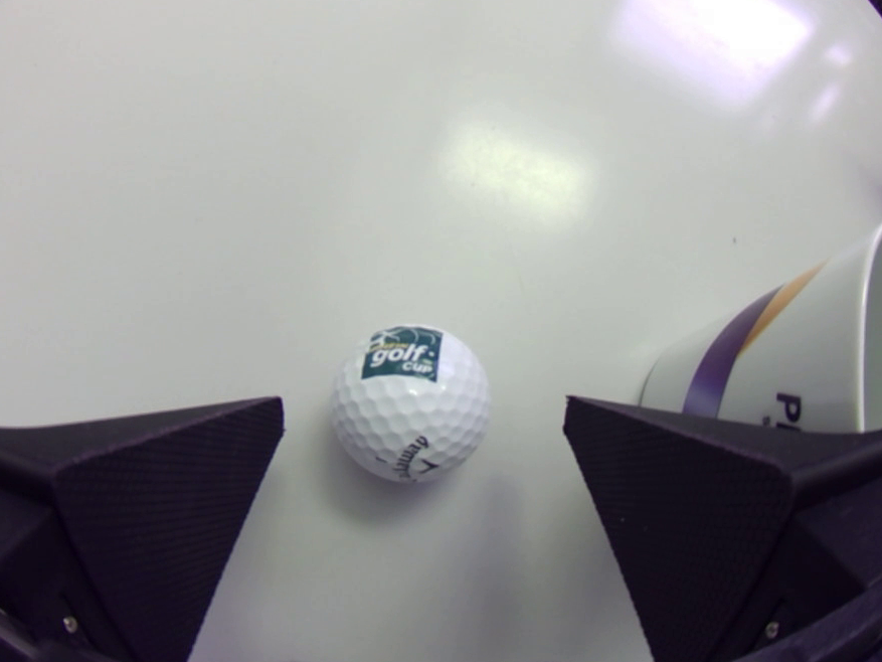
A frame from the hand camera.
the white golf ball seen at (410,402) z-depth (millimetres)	104
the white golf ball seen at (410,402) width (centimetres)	3.9
